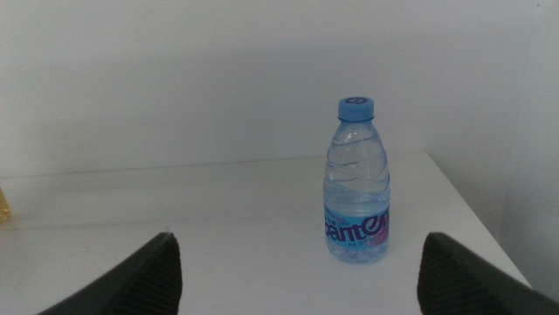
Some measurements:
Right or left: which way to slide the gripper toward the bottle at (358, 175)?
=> Right.
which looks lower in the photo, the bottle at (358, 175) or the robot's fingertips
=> The robot's fingertips.
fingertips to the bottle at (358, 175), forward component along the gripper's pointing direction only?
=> 23.9 cm.
